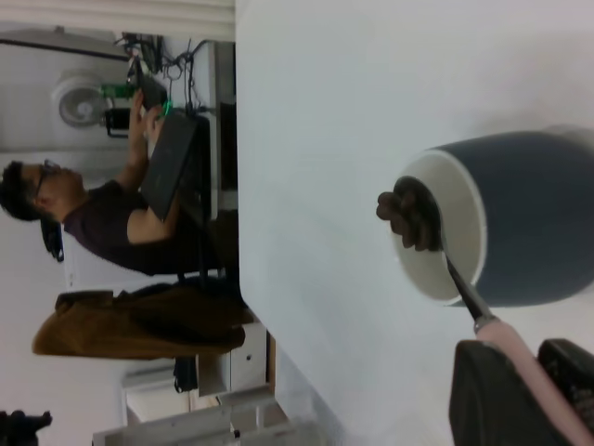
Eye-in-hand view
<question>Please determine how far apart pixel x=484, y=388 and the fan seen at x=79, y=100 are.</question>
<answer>269.9 cm</answer>
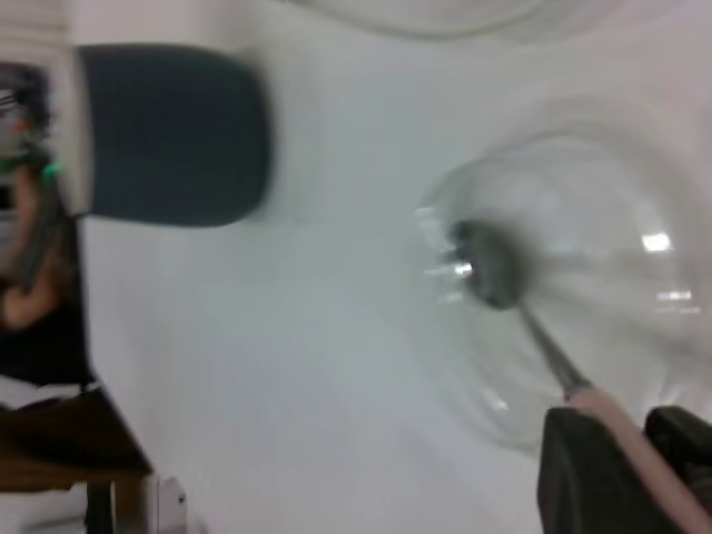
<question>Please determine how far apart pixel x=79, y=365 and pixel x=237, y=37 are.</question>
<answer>173.6 cm</answer>
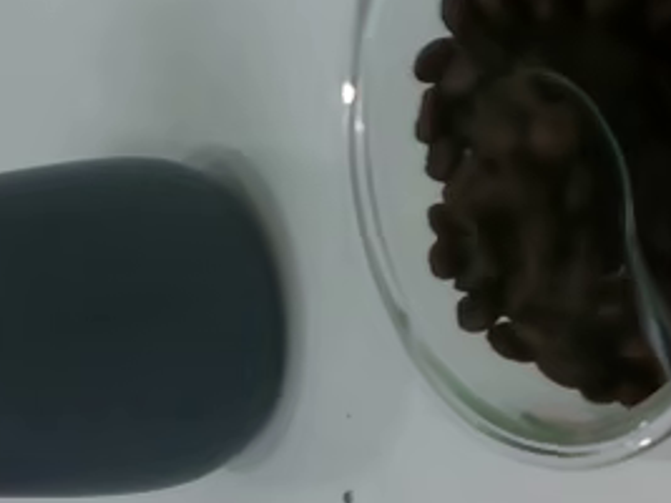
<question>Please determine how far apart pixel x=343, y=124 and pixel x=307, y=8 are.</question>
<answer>3.3 cm</answer>
